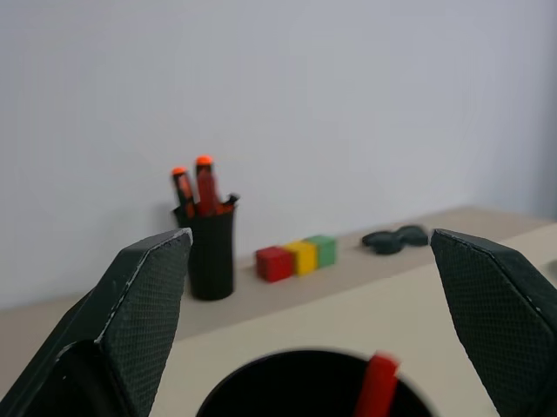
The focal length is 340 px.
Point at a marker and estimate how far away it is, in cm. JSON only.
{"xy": [376, 397], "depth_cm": 14.8}
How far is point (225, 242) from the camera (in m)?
0.464
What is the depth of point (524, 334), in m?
0.063
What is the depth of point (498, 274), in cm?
7.1
